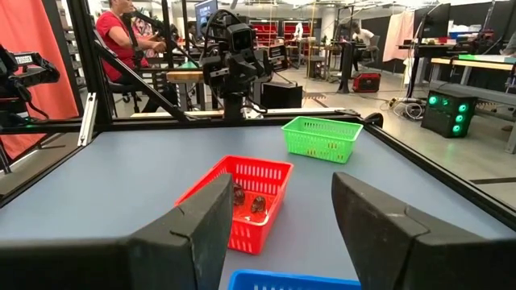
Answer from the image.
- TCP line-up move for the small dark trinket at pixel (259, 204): 0.5 cm to the left / 16.0 cm down
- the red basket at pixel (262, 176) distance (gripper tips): 30.8 cm
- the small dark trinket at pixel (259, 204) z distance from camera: 38.3 cm
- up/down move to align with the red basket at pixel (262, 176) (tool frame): 13.7 cm down
